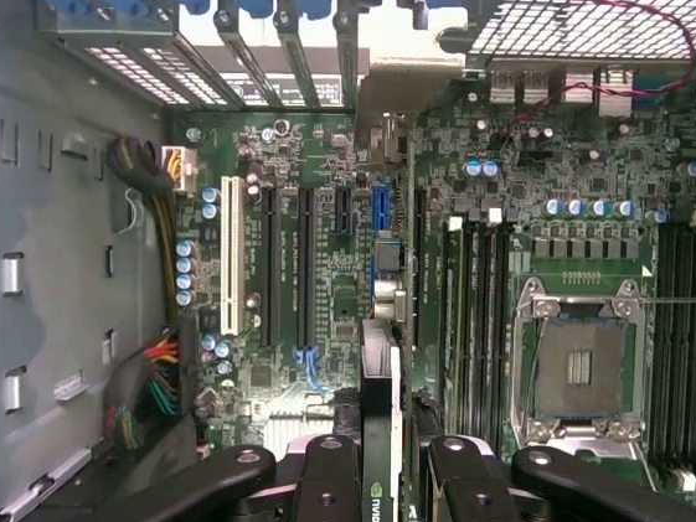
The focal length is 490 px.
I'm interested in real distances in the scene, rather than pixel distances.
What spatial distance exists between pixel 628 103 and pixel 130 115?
247 mm

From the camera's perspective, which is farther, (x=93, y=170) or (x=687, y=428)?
(x=687, y=428)

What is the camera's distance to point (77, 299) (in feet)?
0.65

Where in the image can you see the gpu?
[380, 378]

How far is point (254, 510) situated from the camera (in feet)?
0.31

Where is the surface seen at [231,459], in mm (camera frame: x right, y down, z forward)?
(-24, 41, 101)

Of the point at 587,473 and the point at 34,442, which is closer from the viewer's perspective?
the point at 587,473

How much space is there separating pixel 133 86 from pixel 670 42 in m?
0.24

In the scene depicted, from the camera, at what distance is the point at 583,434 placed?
0.27 m

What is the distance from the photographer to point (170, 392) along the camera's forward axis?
255 millimetres

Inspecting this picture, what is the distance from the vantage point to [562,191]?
10.68 inches

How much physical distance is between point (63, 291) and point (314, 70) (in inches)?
5.29

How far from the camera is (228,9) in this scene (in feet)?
0.53

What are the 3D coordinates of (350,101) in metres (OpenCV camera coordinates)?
(0.001, -0.084, 0.255)

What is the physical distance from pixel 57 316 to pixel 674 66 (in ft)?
0.99

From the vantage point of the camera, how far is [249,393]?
11.10 inches

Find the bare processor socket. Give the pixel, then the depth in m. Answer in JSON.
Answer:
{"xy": [583, 365], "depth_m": 0.276}

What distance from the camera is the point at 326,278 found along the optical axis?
0.910 feet

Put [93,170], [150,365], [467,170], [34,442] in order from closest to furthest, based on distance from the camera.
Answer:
[34,442], [93,170], [150,365], [467,170]

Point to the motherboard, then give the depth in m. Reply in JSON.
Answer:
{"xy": [302, 161], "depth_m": 0.275}
